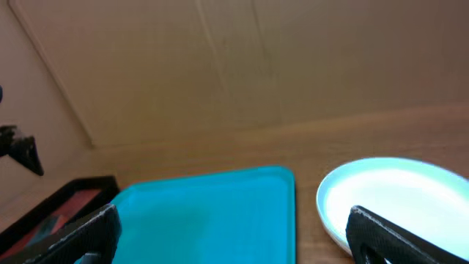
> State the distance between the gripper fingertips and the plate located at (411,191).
Roughly 34.1 centimetres.
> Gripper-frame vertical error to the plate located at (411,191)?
Down: 13.9 centimetres.
